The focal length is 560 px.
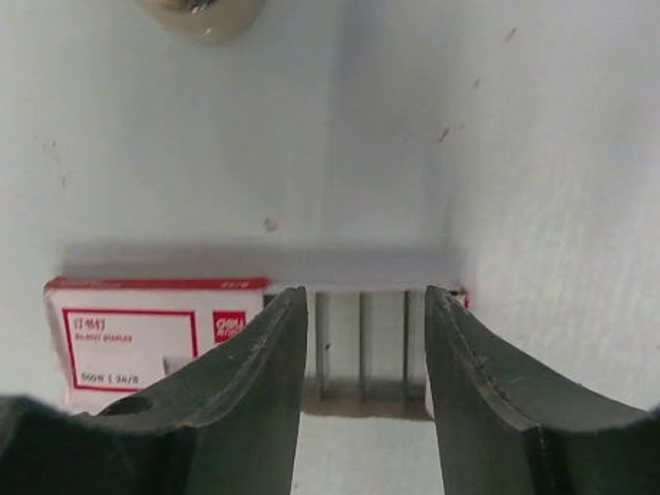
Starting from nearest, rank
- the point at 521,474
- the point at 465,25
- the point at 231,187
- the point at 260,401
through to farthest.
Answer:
the point at 521,474
the point at 260,401
the point at 465,25
the point at 231,187

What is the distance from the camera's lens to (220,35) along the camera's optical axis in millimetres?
159

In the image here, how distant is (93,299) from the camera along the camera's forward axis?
18.1 centimetres

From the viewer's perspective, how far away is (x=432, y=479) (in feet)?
0.582

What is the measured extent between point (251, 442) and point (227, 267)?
0.319 ft

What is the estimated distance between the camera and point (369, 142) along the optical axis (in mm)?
160

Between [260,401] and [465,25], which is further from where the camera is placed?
[465,25]

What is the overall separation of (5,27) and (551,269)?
6.93 inches

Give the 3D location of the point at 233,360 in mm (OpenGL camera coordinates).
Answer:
(-16, -19, -96)

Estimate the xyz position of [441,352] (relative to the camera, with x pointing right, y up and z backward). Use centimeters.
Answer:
(2.3, -2.1, -11.3)

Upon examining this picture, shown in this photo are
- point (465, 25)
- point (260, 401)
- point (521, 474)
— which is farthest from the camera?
point (465, 25)

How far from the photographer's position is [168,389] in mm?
84

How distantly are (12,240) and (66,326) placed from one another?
0.106 feet

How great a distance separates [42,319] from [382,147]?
0.124 metres

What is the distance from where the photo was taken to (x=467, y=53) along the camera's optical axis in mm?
150

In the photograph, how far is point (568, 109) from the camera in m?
0.149

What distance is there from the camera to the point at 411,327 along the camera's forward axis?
0.168m

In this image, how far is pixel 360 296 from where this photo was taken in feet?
0.555

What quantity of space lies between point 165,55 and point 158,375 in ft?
0.322

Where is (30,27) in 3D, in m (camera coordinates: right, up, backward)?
(-0.088, 0.065, -0.169)

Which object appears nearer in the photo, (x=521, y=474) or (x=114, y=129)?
(x=521, y=474)

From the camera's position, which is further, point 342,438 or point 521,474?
point 342,438
